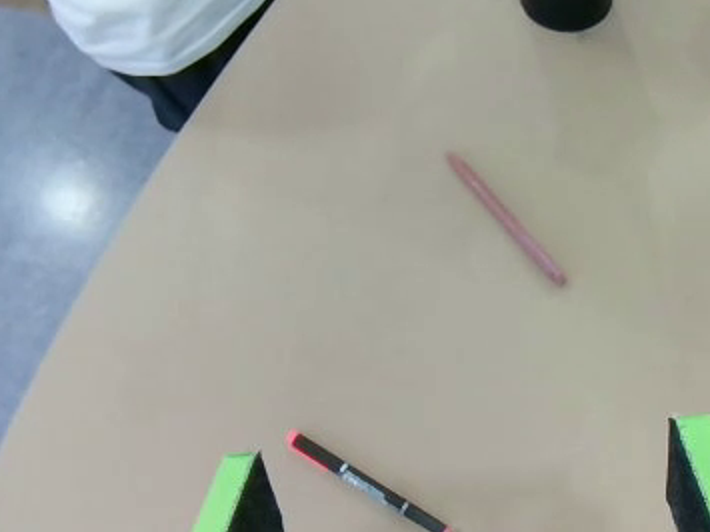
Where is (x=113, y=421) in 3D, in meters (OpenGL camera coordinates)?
(-0.207, -0.130, -0.584)

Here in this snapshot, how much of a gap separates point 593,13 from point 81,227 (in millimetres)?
1590

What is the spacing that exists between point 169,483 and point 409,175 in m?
0.32

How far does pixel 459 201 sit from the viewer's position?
56.4 centimetres

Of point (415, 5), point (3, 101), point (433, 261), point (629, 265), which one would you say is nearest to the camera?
point (629, 265)

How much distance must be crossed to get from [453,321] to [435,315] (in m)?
0.01

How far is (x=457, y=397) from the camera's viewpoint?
520 millimetres

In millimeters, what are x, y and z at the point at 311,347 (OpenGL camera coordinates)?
(-35, -62, -559)

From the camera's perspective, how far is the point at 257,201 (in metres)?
0.61

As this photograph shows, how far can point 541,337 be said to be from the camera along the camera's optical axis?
0.52m

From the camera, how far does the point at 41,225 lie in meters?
1.89

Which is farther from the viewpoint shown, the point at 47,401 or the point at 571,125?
the point at 47,401

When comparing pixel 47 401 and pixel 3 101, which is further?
pixel 3 101

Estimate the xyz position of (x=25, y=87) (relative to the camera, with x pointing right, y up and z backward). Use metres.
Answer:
(-1.044, 0.542, -2.066)

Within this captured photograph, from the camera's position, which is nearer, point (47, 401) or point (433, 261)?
point (433, 261)

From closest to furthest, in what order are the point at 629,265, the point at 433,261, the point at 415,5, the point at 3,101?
the point at 629,265, the point at 433,261, the point at 415,5, the point at 3,101

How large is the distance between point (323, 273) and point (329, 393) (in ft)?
0.31

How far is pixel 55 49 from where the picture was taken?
2078 millimetres

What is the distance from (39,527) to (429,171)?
458 mm

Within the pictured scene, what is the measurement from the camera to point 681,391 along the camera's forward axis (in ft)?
1.57

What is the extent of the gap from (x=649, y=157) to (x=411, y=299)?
0.22 m

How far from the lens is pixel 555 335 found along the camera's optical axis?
0.51 metres

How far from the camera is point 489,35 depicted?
603mm
